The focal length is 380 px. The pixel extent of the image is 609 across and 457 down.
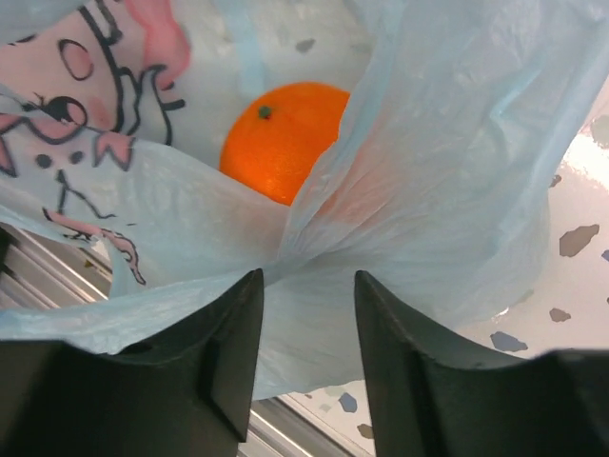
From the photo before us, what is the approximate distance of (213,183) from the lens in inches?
6.18

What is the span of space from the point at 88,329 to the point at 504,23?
0.279 metres

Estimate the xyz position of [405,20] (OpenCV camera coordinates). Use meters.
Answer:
(0.042, -0.095, 0.165)

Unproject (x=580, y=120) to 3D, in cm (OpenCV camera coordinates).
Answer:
(12.1, -5.1, 16.6)

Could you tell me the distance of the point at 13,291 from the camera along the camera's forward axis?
11.93 inches

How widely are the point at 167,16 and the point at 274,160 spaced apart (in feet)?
0.422

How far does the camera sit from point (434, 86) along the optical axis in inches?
6.58

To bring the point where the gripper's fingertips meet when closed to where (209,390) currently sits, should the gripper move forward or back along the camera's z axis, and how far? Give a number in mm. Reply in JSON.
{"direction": "back", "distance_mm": 79}

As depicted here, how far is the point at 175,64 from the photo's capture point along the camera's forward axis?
212mm

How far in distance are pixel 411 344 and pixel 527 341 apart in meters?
0.165

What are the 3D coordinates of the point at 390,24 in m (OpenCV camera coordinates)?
(0.035, -0.095, 0.168)

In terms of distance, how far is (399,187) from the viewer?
0.162 m

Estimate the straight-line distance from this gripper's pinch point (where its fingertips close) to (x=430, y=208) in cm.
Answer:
6.4

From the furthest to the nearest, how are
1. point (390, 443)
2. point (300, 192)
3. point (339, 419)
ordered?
point (339, 419) → point (300, 192) → point (390, 443)

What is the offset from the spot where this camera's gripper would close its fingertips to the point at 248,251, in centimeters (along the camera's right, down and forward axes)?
(-2.7, -1.0, 1.7)

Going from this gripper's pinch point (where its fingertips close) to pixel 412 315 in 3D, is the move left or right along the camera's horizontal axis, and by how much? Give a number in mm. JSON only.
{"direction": "right", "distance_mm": 27}

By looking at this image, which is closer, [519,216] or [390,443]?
[390,443]

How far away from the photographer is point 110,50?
20.7cm

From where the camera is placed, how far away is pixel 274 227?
15.6cm

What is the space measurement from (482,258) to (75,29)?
24.7 cm

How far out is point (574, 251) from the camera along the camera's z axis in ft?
0.607

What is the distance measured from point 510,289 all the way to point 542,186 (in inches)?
2.21

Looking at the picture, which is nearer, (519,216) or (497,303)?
(519,216)

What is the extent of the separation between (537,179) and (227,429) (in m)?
0.168

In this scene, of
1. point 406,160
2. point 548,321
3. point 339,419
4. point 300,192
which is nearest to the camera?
point 300,192

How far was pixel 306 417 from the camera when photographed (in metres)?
0.260

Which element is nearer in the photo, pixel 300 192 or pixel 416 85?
pixel 300 192
